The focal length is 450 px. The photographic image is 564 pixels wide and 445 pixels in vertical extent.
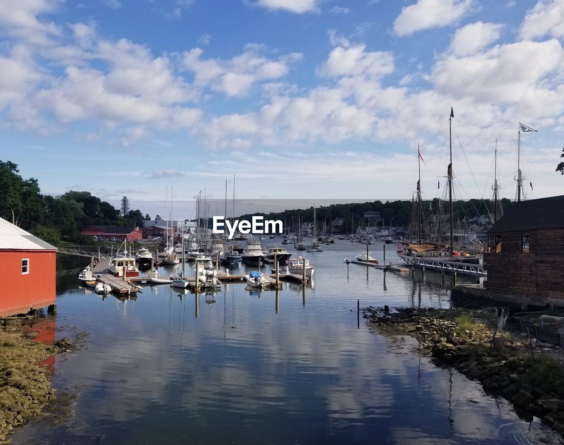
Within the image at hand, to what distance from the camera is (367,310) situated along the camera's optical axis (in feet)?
137

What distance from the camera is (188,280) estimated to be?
182ft

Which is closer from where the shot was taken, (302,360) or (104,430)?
(104,430)

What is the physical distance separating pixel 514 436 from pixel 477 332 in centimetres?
1413

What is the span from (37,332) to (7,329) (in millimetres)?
1824

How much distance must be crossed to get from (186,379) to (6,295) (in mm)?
16829

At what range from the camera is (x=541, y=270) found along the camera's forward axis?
37.8 m

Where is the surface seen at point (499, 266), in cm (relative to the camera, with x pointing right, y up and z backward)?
(2072, -423, -4270)

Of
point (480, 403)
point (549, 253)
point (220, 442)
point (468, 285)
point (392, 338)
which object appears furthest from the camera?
point (468, 285)

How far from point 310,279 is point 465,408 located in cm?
4587

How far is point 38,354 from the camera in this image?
24682mm

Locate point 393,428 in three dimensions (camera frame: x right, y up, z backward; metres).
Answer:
(4.16, -7.67, -16.66)

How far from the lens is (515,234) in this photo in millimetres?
40624

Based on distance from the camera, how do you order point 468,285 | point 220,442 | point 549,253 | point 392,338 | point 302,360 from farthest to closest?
point 468,285, point 549,253, point 392,338, point 302,360, point 220,442

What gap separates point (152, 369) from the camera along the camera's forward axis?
23351mm

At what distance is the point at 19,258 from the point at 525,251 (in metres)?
41.9

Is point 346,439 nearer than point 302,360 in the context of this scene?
Yes

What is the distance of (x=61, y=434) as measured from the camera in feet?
51.1

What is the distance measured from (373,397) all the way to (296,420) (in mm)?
4243

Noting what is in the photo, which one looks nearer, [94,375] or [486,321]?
[94,375]

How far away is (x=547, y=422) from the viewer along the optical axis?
16.6 meters

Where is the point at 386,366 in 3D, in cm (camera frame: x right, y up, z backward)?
(566, -777, -2421)

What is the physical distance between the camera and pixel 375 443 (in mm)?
15505
